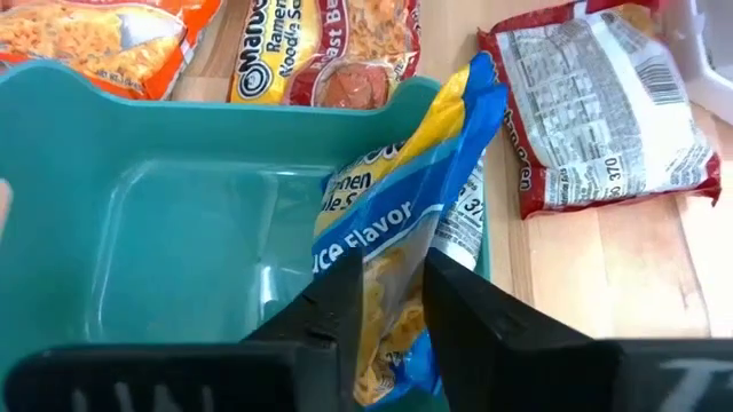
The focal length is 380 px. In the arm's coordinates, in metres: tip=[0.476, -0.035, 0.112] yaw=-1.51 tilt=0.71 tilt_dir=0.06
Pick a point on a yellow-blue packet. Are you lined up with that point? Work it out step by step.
Yellow-blue packet: pixel (400, 239)
Going straight down, the gripper lands at: (400, 267)
Offset right in the image ≈ -0.001 m
Offset up in the image ≈ 0.007 m
Image right, in the arm's axes = (cos(yaw), sin(yaw)) = (cos(-1.51), sin(-1.51)) = (0.061, -0.998)
Image up, in the arm's axes = (-sin(yaw), cos(yaw)) = (0.998, 0.061)
Move = offset right × image right + offset up × image up = -0.001 × (0.061, -0.998) + 0.007 × (0.998, 0.061) = (0.007, 0.001) m
Goal = tip + move = (0.476, -0.035) + (0.007, 0.001) = (0.483, -0.034) m
Distance to move = √(0.007² + 0.001²) = 0.007 m
Lined up (within 0.02 m)? 0.007 < 0.02, so yes
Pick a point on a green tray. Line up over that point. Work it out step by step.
Green tray: pixel (172, 218)
Going straight down, the gripper lands at: (400, 267)
Offset right in the image ≈ -0.119 m
Offset up in the image ≈ 0.043 m
Image right, in the arm's axes = (cos(yaw), sin(yaw)) = (cos(-1.51), sin(-1.51)) = (0.061, -0.998)
Image up, in the arm's axes = (-sin(yaw), cos(yaw)) = (0.998, 0.061)
Move = offset right × image right + offset up × image up = -0.119 × (0.061, -0.998) + 0.043 × (0.998, 0.061) = (0.036, 0.121) m
Goal = tip + move = (0.476, -0.035) + (0.036, 0.121) = (0.512, 0.086) m
Distance to move = √(0.036² + 0.121²) = 0.126 m
Already lined up (within 0.02 m)? 0.126 ≥ 0.02, so no
